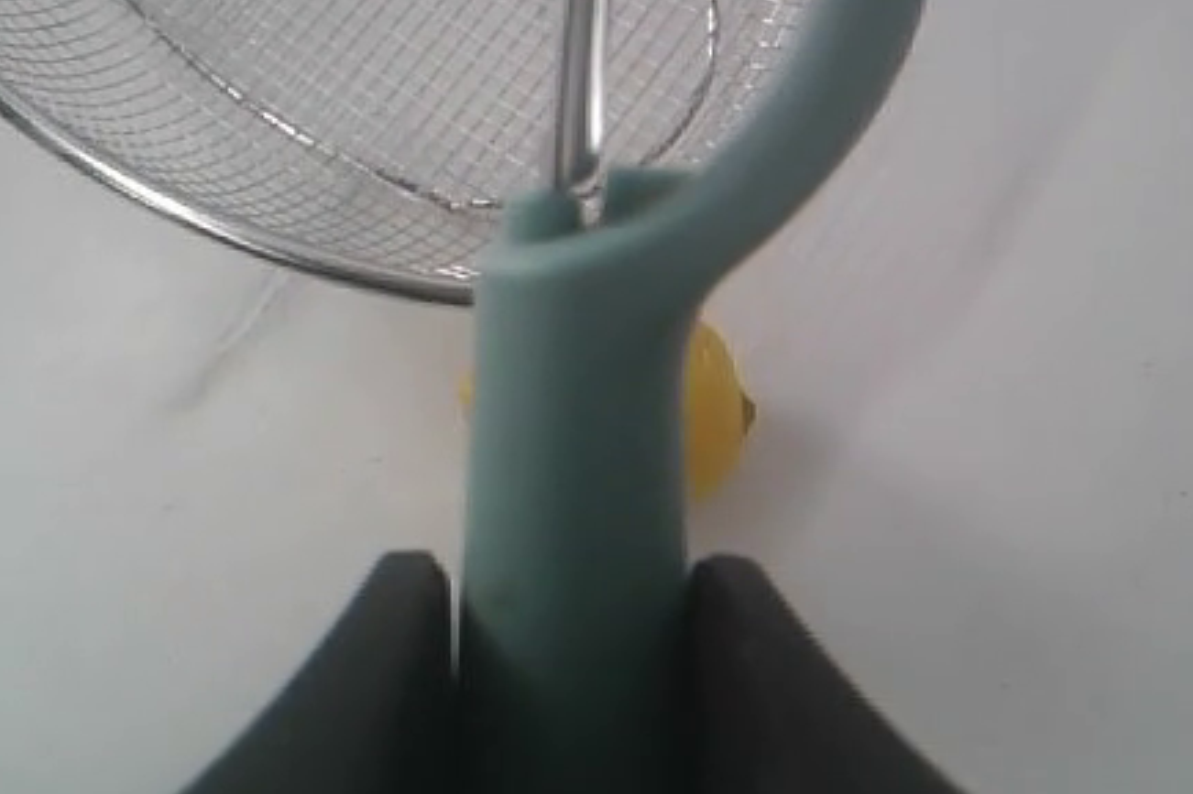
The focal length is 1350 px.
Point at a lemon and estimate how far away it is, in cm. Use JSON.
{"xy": [718, 405], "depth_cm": 30.5}
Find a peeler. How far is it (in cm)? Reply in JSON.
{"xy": [578, 443], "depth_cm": 10.4}
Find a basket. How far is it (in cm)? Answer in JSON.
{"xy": [15, 114], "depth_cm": 31.0}
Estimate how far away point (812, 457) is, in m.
0.342
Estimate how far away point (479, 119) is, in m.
0.377
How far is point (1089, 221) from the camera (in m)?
0.355
